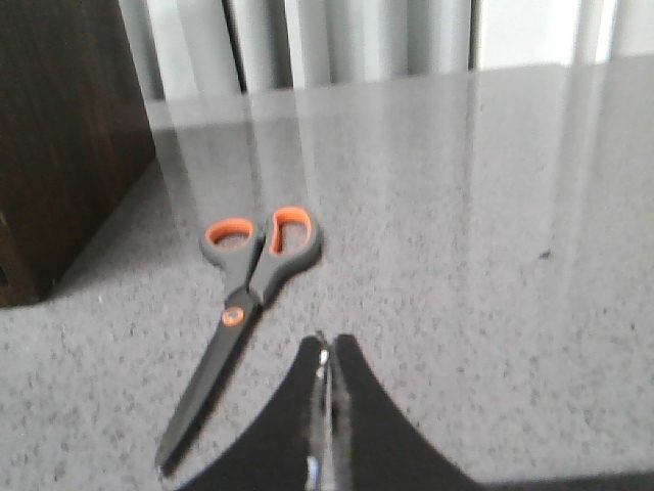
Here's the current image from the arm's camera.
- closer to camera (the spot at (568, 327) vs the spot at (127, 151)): the spot at (568, 327)
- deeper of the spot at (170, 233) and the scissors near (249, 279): the spot at (170, 233)
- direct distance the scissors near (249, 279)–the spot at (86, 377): 9.1 cm
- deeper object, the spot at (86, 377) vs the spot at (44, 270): the spot at (44, 270)
